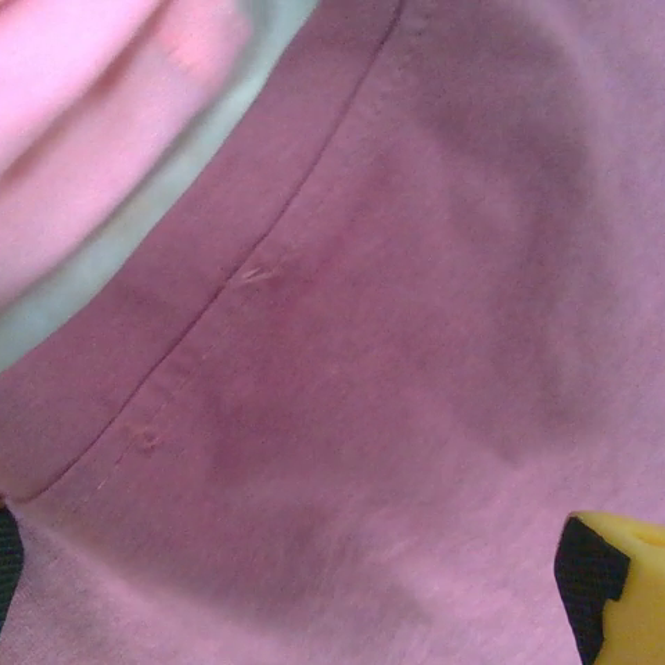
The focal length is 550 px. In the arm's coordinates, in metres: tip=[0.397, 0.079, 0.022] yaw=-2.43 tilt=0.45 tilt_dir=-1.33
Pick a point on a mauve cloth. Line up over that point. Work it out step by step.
Mauve cloth: pixel (423, 326)
Spot straight below the gripper: (274, 516)
Gap right in the image ≈ 0.029 m
Gap up in the image ≈ 0.035 m
Image right, in the arm's axes = (cos(yaw), sin(yaw)) = (cos(-2.43), sin(-2.43)) = (-0.757, -0.653)
Image up, in the arm's axes = (-sin(yaw), cos(yaw)) = (0.653, -0.757)
Move = gap right × image right + gap up × image up = 0.029 × (-0.757, -0.653) + 0.035 × (0.653, -0.757) = (0.001, -0.045) m
Target = tip + move = (0.397, 0.079) + (0.001, -0.045) = (0.398, 0.034) m
Length of the move = √(0.001² + (-0.045)²) = 0.045 m
Lined up to begin with (within 0.02 m)? 0.045 ≥ 0.02, so no
